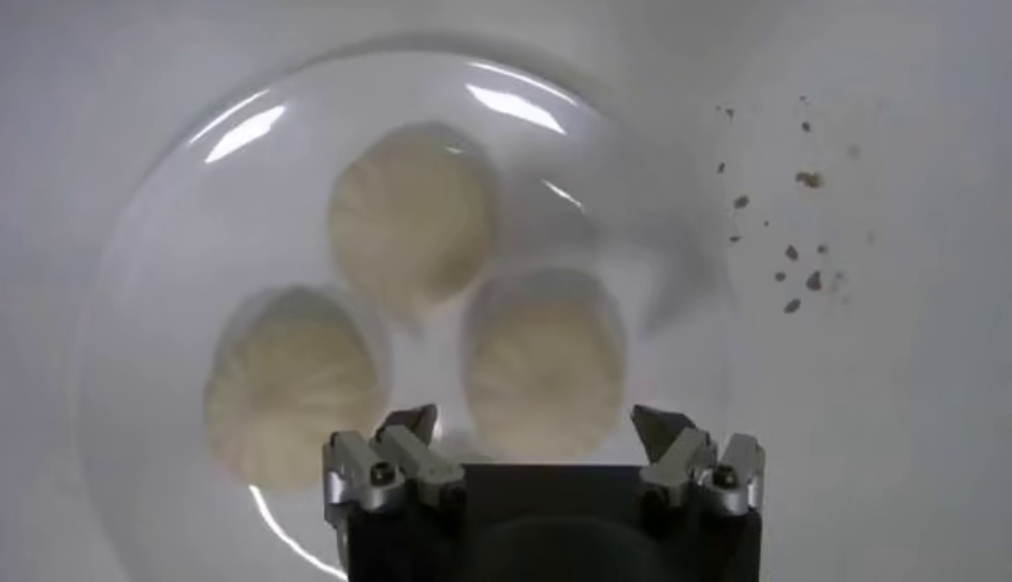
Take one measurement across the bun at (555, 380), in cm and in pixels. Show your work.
Actual size ≈ 8.2 cm
Edges: (465, 380), (623, 380)
Apparent size = 623 - 465 = 158 px
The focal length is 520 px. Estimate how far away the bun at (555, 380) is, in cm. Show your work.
Distance = focal length * actual size / apparent size = 520 * 8.2 / 158 = 27.0 cm
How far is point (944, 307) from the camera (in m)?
0.278
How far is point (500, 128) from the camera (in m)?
0.258
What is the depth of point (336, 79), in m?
0.248
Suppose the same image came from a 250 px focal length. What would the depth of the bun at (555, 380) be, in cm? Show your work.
Distance = focal length * actual size / apparent size = 250 * 8.2 / 158 = 13.0 cm
